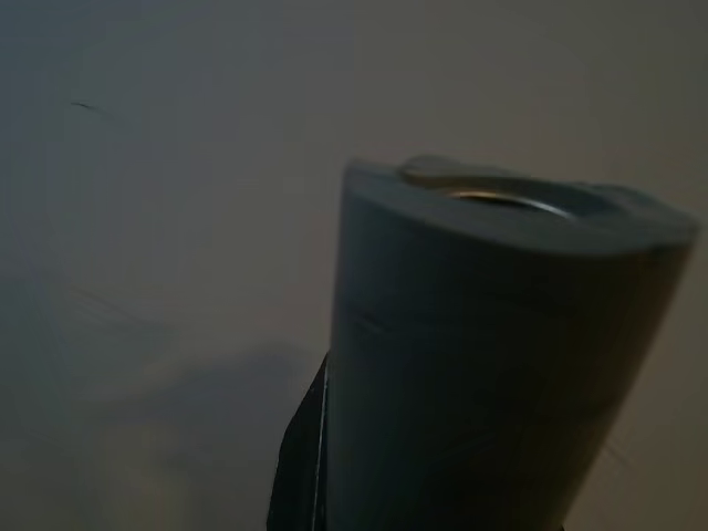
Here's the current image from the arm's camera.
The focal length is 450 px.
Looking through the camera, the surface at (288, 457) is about seventy millimetres away.
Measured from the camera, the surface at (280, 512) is sixty-five millimetres away.
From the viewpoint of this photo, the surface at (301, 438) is seventy-one millimetres away.
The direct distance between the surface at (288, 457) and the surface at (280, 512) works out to eight millimetres.
